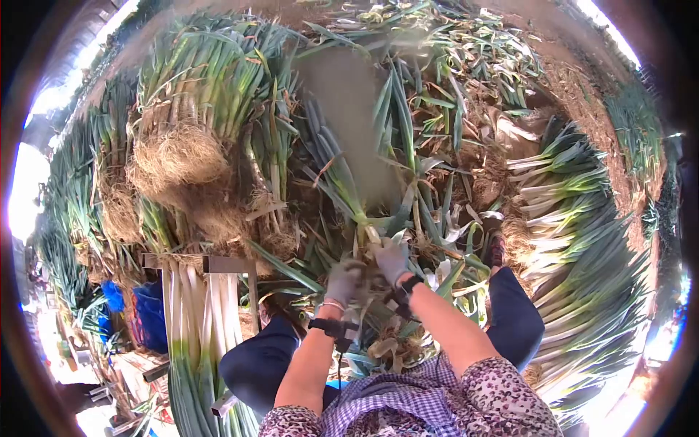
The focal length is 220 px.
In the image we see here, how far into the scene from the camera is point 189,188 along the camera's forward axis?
501 millimetres

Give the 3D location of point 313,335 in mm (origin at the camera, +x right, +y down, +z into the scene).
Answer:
(-76, 207, 363)

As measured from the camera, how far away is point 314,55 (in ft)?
2.888

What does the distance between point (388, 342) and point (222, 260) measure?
449mm

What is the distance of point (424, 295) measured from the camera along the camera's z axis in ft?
1.302

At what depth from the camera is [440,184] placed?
2.578 ft

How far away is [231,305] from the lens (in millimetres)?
509

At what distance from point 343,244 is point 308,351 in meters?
0.418

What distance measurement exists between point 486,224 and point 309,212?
67.3 cm

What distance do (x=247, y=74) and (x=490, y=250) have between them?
1166 mm

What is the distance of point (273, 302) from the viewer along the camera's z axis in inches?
26.99

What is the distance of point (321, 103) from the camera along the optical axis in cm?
82.3

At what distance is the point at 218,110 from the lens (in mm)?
611

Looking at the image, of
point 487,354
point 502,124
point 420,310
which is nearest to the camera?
point 487,354

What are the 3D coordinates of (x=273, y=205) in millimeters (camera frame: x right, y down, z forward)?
(-251, -49, 658)

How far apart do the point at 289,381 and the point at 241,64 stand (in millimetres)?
998

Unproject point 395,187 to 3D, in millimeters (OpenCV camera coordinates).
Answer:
(129, -110, 712)

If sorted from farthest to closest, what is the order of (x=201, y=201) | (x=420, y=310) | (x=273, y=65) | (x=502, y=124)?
(x=502, y=124) → (x=273, y=65) → (x=201, y=201) → (x=420, y=310)

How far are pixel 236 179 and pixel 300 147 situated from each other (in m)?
0.271

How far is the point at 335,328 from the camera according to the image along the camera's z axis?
39.0cm

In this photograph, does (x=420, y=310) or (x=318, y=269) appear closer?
(x=420, y=310)

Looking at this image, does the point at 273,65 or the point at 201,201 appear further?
the point at 273,65

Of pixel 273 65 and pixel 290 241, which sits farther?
pixel 273 65
